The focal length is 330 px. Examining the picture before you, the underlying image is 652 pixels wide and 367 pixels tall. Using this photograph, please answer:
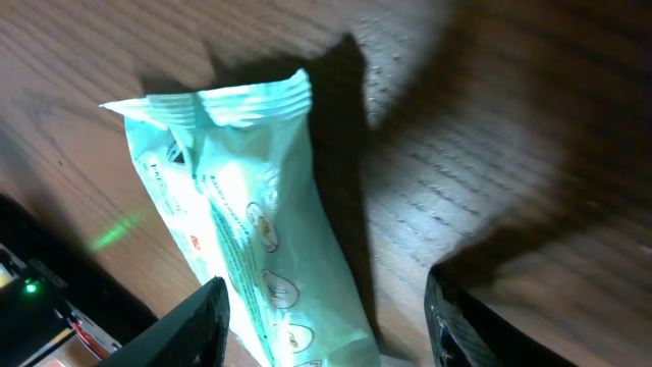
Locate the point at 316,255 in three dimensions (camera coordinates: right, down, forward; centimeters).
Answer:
(-0.2, 2.1, 9.6)

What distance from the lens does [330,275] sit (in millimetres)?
100

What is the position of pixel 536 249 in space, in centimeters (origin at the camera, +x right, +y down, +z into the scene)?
(4.8, 1.5, 7.4)

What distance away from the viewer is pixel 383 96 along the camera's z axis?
7.3 cm

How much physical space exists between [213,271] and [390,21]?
0.336 ft

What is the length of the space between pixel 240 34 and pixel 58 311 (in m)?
0.329

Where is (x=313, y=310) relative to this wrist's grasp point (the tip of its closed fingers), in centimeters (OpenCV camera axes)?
(-0.3, 0.3, 0.4)

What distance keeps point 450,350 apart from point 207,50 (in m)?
0.102

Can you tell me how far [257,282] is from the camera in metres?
0.095

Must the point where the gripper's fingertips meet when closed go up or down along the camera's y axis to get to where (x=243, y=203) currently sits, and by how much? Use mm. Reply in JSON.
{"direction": "up", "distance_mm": 29}

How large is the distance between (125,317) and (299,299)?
9.94 inches

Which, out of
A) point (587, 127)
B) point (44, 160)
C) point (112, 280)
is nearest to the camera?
point (587, 127)

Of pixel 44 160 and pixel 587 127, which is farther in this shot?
pixel 44 160

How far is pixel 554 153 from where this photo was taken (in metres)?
0.062

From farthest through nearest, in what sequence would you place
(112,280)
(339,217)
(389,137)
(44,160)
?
(112,280)
(44,160)
(339,217)
(389,137)

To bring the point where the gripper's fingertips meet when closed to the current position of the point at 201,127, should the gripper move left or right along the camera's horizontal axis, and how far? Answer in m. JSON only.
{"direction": "left", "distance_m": 0.033}

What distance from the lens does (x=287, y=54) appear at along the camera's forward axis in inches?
3.13

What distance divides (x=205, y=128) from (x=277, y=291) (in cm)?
5.0

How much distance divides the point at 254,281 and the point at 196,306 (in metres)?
0.024

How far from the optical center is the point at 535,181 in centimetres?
6.7

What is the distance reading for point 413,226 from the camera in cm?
8.8

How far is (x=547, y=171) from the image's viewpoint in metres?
0.064

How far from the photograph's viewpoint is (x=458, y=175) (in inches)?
2.91

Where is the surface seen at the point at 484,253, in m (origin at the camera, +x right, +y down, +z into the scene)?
(0.040, 0.018, 0.081)

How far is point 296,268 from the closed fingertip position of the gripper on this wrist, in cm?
1.3

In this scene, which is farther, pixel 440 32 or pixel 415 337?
pixel 415 337
